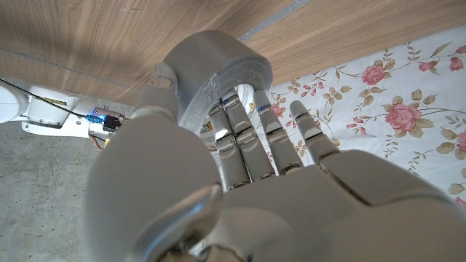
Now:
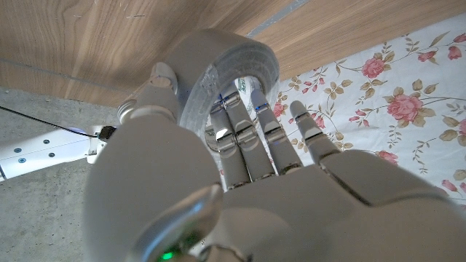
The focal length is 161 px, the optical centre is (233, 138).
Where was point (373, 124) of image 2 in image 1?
[370, 132]
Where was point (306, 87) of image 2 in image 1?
[305, 91]
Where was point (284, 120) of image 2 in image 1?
[282, 122]
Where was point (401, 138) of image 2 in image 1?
[398, 148]
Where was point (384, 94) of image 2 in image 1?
[383, 103]
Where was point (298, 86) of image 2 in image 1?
[297, 90]
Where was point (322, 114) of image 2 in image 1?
[320, 119]
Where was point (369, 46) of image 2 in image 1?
[370, 53]
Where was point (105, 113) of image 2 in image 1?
[102, 107]
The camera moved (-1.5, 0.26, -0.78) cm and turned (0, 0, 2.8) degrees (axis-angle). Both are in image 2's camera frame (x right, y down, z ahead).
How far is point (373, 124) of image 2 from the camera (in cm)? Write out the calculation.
In image 1: (370, 132)
Lens distortion: small
Corrected for the turn = (370, 132) rotated by (0, 0, -2.8) degrees = (370, 125)
Disparity in x = 370 − 373 = -3 px, too small to triangulate
Depth ≈ 39.1 cm
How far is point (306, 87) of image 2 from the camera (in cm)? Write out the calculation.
In image 1: (305, 91)
Lens distortion: small
Corrected for the turn = (305, 91) rotated by (0, 0, -2.8) degrees = (303, 88)
Disparity in x = 303 − 306 = -3 px, too small to triangulate
Depth ≈ 51.1 cm
